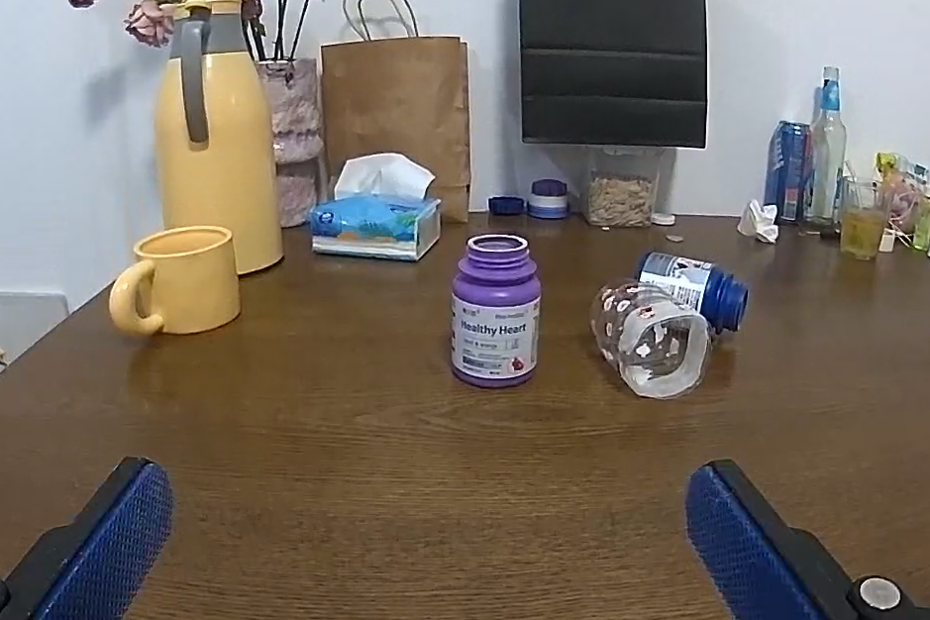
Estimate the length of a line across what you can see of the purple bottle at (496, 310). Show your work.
Real size ~ 6.0 cm
Endpoints: (452, 310), (539, 310)
Size in pixels = 539 - 452 = 87 px
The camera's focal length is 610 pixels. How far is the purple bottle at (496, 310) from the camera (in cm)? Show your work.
Distance = focal length * real size / size in pixels = 610 * 6.0 / 87 = 42.1 cm
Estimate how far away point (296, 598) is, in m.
0.25
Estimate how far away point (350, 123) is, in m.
0.85
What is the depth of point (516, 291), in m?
0.41
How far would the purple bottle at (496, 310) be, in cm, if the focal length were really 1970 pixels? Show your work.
Distance = focal length * real size / size in pixels = 1970 * 6.0 / 87 = 135.9 cm
